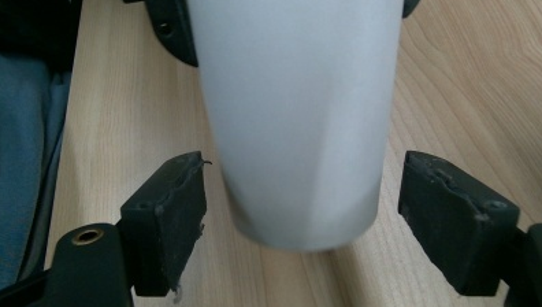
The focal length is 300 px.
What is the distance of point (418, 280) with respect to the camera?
13.7 cm

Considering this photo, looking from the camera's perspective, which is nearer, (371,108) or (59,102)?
(371,108)

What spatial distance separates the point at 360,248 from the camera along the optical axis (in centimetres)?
14.7

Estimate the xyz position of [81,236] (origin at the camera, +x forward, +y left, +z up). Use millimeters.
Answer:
(66, 41, -18)

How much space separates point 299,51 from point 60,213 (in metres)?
0.179

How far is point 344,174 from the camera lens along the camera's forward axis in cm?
9.2

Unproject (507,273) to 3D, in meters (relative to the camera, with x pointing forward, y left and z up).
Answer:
(0.065, -0.053, -0.027)

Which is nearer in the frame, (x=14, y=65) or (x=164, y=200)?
(x=164, y=200)

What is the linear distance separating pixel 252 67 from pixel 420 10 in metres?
0.191

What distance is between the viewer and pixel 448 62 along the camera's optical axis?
189 millimetres

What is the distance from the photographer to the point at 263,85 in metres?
0.081

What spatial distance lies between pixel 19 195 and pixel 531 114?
284 millimetres

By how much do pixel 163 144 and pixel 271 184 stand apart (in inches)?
4.55

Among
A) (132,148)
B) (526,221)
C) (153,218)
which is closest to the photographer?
(153,218)

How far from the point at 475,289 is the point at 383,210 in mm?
86

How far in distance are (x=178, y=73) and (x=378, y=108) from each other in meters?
0.162

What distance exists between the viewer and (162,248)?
0.223 feet

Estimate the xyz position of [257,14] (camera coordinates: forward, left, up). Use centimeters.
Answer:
(6.6, 0.3, 3.1)

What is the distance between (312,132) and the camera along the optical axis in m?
0.085

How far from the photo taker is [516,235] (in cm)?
6.4

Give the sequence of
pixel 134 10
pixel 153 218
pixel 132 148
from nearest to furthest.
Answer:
pixel 153 218
pixel 132 148
pixel 134 10

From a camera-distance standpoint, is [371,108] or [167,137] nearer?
[371,108]

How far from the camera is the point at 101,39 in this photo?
0.772 ft
